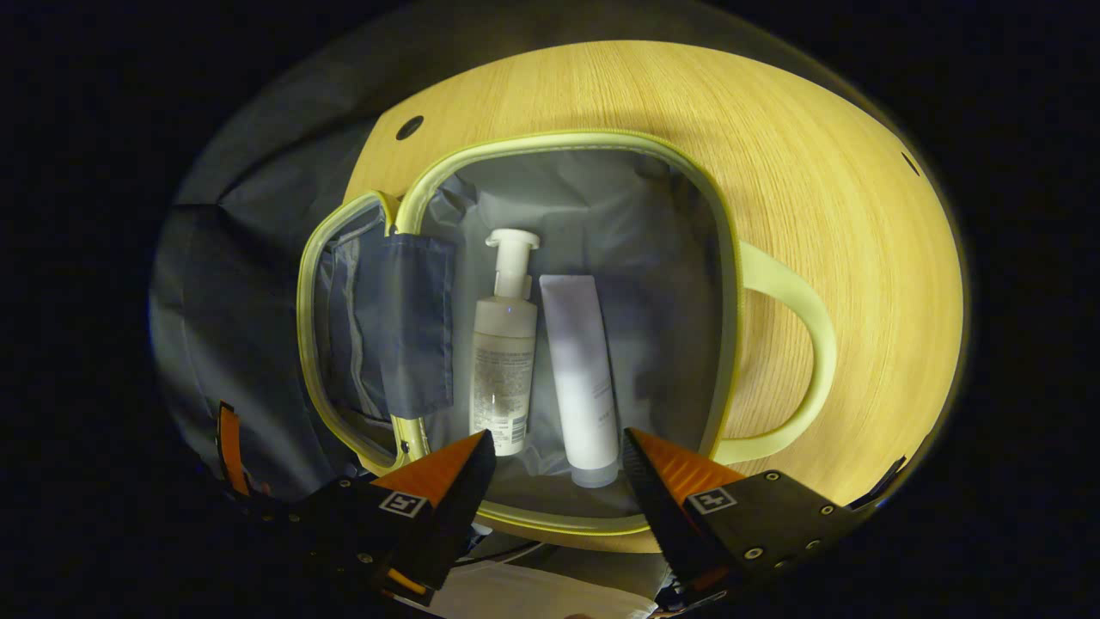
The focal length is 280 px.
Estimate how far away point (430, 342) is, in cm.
19.9
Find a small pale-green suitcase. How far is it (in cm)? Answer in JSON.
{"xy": [726, 284], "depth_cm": 11.1}
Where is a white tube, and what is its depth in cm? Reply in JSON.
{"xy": [583, 370], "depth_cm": 17.5}
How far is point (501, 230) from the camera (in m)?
0.186
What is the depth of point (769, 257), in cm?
11.1
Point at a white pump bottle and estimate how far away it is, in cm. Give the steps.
Location: (505, 344)
Edge pixels: (471, 340), (535, 344)
Span in the image = sqrt((535 - 471)**2 + (344 - 340)**2) = 64 px
True span ~ 4.4 cm
Distance = focal length * true span / span in the image = 280 * 4.4 / 64 = 19.2 cm
